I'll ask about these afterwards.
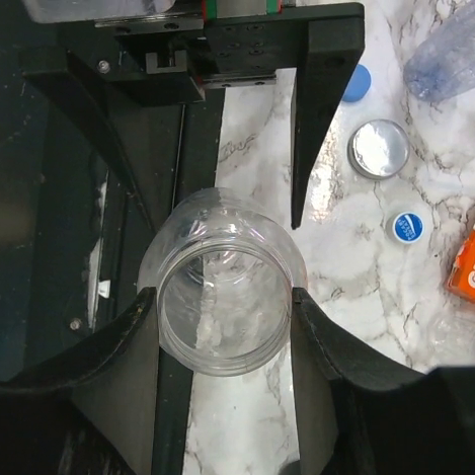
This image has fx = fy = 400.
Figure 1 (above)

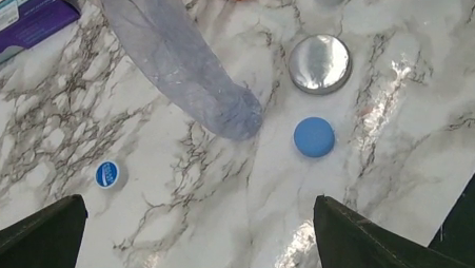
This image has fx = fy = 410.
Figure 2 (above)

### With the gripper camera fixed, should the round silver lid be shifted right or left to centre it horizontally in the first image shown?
left

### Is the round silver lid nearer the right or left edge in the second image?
right

